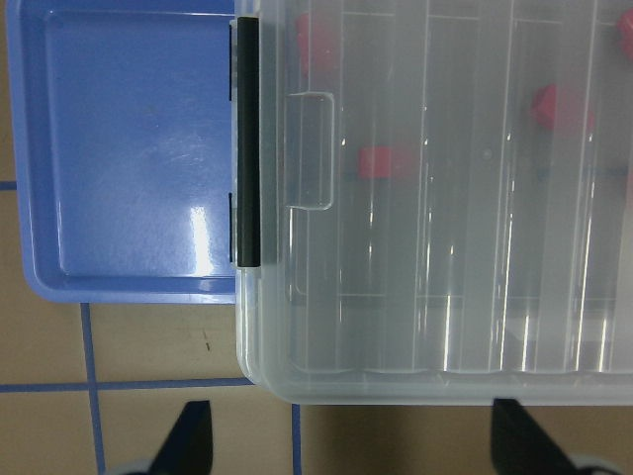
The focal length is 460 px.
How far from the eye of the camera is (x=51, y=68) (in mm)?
485

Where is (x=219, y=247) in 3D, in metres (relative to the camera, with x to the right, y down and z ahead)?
(-0.115, 0.012, 0.519)

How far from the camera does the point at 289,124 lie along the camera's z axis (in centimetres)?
34.5

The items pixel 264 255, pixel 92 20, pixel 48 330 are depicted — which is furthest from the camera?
pixel 48 330

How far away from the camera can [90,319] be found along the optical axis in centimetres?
52.8

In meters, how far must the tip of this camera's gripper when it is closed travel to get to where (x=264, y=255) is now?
0.203

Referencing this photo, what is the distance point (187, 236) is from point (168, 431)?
24.1 cm

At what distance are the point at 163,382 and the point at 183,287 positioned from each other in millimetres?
125

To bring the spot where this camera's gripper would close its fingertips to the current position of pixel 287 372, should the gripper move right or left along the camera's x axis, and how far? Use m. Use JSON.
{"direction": "left", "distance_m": 0.039}

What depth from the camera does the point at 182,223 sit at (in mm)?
514

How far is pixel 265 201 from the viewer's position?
344 mm

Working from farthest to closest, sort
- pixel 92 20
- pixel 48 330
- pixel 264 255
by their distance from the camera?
pixel 48 330
pixel 92 20
pixel 264 255

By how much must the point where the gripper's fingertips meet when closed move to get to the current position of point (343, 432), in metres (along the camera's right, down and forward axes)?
(0.016, 0.181, 0.398)

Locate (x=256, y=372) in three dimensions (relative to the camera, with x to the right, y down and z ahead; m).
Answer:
(-0.051, 0.107, 0.363)

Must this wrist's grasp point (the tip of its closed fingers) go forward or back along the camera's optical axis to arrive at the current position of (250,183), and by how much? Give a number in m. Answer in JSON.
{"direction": "forward", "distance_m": 0.180}

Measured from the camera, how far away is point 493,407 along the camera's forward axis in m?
0.146

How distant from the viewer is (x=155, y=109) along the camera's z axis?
49.5 centimetres

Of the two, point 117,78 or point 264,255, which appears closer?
point 264,255

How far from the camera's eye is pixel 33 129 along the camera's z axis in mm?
476

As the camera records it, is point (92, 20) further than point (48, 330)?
No

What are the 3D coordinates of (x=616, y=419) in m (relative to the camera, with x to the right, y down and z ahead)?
(0.367, 0.226, 0.565)

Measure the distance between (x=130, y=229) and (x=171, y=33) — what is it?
0.710 ft

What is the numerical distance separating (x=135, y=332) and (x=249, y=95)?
1.103 ft

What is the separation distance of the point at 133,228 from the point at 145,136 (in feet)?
0.338

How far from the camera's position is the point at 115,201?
508 millimetres

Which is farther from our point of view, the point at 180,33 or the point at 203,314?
the point at 203,314

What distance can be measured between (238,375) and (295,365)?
0.193 m
